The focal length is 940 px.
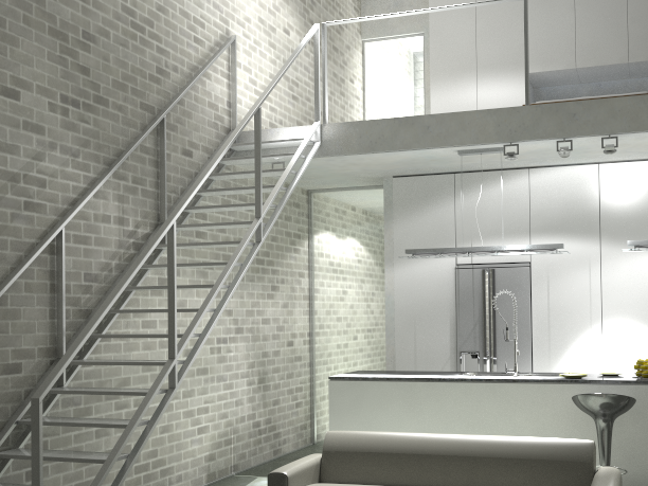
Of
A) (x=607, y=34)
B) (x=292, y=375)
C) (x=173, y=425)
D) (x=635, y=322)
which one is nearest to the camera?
(x=173, y=425)

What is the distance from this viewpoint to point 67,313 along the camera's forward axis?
642 centimetres

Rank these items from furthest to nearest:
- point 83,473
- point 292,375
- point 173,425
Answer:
point 292,375 → point 173,425 → point 83,473

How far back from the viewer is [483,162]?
9354 millimetres

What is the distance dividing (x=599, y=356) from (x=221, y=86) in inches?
178

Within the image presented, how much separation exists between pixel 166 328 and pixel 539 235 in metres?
4.01

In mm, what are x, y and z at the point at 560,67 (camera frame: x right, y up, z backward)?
(2886, 2139, -11744)

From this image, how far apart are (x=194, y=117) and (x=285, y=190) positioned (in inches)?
44.1

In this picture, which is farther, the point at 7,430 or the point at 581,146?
the point at 581,146

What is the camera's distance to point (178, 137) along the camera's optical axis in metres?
8.10

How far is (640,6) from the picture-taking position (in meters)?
11.5

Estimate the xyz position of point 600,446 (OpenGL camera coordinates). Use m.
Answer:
(2.06, -1.52, -7.01)

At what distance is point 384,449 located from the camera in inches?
247

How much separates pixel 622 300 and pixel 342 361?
3.23 meters

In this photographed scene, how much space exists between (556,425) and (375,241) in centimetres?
380

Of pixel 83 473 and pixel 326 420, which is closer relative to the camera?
pixel 83 473

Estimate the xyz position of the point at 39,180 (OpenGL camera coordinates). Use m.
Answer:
(-1.89, 0.41, -6.21)

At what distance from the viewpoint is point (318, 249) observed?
11046 millimetres

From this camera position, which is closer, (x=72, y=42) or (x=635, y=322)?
(x=72, y=42)

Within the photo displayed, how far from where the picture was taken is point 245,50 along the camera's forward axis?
376 inches

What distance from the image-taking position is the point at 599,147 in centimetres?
863

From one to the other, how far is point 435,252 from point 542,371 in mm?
1876

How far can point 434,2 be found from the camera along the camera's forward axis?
12.3 metres
